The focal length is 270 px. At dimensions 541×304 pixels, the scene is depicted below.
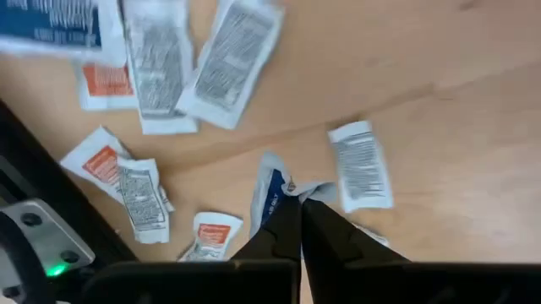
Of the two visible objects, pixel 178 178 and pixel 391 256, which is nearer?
pixel 391 256

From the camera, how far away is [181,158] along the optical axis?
0.152 m

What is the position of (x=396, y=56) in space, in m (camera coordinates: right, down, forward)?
(0.059, -0.047, 0.130)

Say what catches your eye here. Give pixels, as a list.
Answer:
- packet [272, 192]

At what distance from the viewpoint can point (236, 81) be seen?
5.18 inches

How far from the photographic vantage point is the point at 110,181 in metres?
0.153

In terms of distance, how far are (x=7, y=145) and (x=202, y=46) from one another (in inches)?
4.12

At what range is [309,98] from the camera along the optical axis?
0.454 ft

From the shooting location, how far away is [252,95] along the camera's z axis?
5.35 inches

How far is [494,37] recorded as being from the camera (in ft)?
0.418

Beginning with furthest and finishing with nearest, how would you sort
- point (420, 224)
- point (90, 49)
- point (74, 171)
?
1. point (420, 224)
2. point (74, 171)
3. point (90, 49)

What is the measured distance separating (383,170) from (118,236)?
0.568 feet

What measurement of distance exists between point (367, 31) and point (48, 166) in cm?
17.7

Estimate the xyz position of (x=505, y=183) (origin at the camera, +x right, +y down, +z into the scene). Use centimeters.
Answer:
(14.8, 1.8, 17.1)

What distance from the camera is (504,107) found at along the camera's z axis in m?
0.145

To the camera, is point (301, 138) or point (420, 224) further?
point (420, 224)

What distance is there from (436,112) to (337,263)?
0.122 metres

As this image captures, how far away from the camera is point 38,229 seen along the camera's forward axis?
5.62 inches
